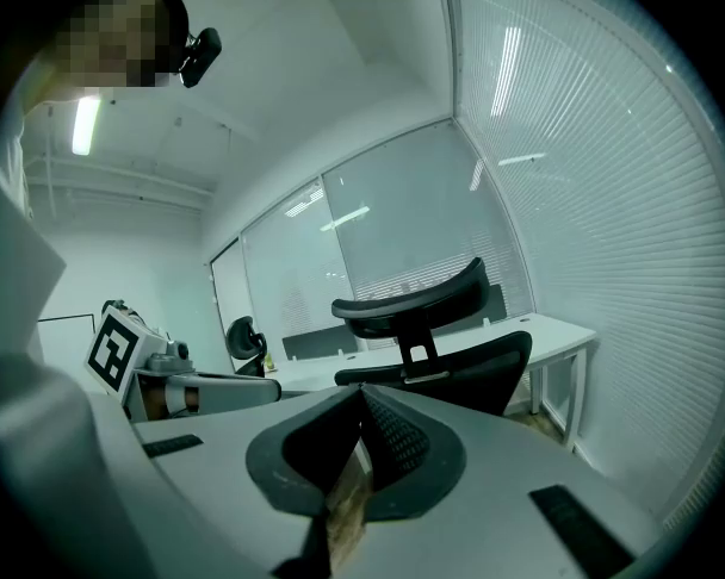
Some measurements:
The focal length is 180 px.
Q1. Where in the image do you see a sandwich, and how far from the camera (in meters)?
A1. I don't see the sandwich anywhere in the frame.

